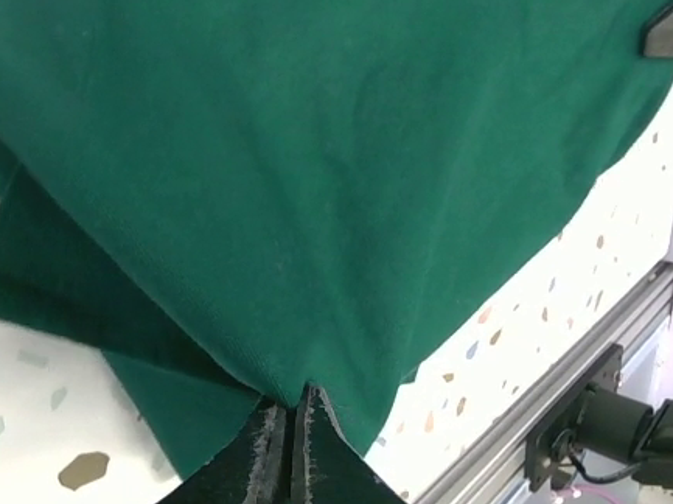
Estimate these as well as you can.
Find the distance between pixel <22, 176> and the camera. Tell me briefly.
The depth is 0.169 m.

What's the camera's distance to pixel <544, 483>? Tell me briefly.
About 0.596 m from the camera.

Which of these two is further from the camera: pixel <204, 442>, pixel <541, 206>? Tell me briefly.
The farther one is pixel <541, 206>.

Depth reading at pixel <2, 294>? Tell me briefly.
Somewhere near 0.174 m.

Estimate depth: pixel <448, 422>. Tell me briefly.
0.421 m, roughly.

For the log: distance between pixel <544, 483> and pixel <599, 269>? Tell me briefly.
Around 0.220 m.

